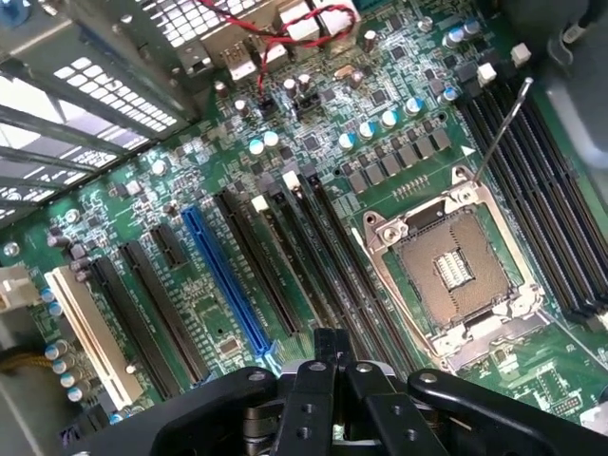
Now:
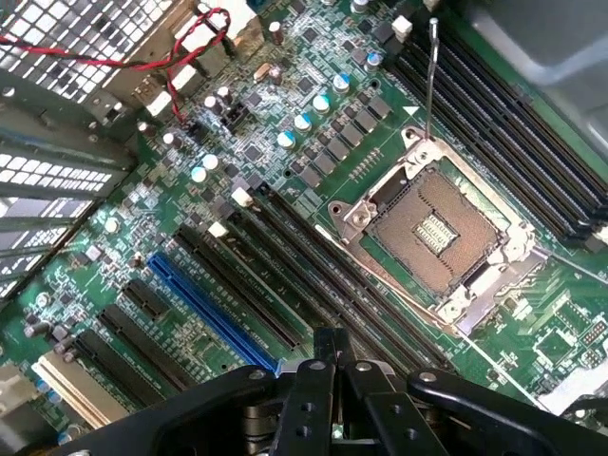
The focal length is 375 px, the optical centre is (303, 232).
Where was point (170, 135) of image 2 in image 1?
[242, 102]
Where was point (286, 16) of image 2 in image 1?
[381, 29]
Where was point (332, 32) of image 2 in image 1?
[418, 57]
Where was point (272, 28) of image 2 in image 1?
[367, 36]
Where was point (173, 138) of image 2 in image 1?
[243, 106]
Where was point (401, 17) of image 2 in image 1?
[488, 64]
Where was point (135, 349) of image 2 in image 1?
[145, 288]
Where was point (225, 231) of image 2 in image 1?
[266, 206]
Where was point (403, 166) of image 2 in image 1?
[444, 200]
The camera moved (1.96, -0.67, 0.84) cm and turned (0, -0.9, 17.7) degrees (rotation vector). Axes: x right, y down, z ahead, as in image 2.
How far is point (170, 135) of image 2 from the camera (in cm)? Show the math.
Same point in image 1: (242, 102)
Lens distortion: small
With the camera's turn undone = (242, 102) rotated by (0, 0.9, -17.7) degrees = (211, 126)
Disparity in x = 211 - 170 = 41 px
Pixels from centre = 211 - 303 = -92 px
Depth = (focal length * move right - pixels from centre * move ahead) / disparity = (375 * 1.96 - (-92) * 0.84) / 41 = (735 - (-77.28)) / 41 = 812.28 / 41 = 19.8 cm
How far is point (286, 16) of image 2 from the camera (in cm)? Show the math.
Same point in image 1: (381, 29)
Lens distortion: small
With the camera's turn undone = (381, 29) rotated by (0, 0.9, -17.7) degrees = (321, 14)
Disparity in x = 321 - 286 = 35 px
Pixels from centre = 321 - 303 = 18 px
Depth = (focal length * move right - pixels from centre * move ahead) / disparity = (375 * 1.96 - 18 * 0.84) / 35 = (735 - 15.12) / 35 = 719.88 / 35 = 20.6 cm
